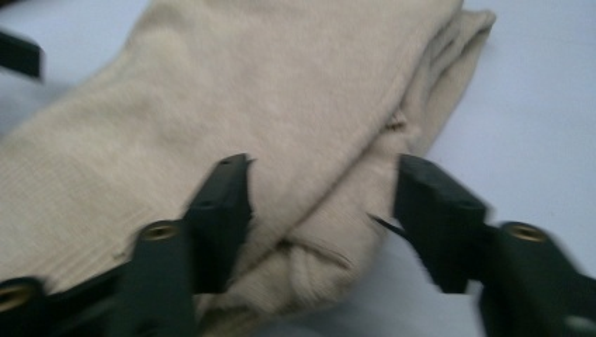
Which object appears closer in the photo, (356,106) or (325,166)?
(325,166)

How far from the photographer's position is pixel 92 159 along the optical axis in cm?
13.8

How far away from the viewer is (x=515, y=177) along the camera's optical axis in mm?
166

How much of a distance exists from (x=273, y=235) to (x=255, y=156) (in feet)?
0.138

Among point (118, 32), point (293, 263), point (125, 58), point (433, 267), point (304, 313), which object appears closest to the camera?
point (433, 267)

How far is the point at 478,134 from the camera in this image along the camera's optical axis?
18.9 centimetres

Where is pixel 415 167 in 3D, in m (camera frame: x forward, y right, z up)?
(0.091, 0.035, 0.000)

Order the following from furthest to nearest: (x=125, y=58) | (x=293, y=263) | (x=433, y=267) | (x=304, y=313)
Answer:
(x=125, y=58)
(x=304, y=313)
(x=293, y=263)
(x=433, y=267)

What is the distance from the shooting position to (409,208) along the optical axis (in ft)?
0.290

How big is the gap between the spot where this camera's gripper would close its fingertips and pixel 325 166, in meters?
0.008

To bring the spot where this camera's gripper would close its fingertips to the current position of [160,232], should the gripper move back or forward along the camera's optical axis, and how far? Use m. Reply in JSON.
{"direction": "back", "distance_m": 0.044}

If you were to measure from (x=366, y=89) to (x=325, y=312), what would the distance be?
0.105 m

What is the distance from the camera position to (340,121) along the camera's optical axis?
5.38 inches

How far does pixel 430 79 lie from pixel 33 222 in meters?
0.214

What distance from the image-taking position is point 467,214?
70 millimetres

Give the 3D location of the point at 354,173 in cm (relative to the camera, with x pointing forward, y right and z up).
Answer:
(12.6, 2.4, -0.2)

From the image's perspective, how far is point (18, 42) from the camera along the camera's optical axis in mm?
187

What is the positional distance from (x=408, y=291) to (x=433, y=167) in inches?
2.71

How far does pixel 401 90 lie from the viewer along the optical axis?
0.150m

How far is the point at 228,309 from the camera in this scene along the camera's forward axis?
10.2cm

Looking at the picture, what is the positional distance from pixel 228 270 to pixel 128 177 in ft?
0.258

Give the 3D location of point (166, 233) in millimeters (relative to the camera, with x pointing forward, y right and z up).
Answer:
(68, -29, -15)

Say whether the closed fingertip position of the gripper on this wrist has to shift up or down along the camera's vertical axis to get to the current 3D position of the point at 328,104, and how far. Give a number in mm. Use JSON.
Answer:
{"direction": "up", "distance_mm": 38}

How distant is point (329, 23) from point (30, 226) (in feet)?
0.596

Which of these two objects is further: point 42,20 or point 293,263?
point 42,20

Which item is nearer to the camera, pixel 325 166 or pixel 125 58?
pixel 325 166

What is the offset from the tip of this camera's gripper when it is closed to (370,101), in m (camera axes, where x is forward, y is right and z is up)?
(0.030, 0.025, 0.038)
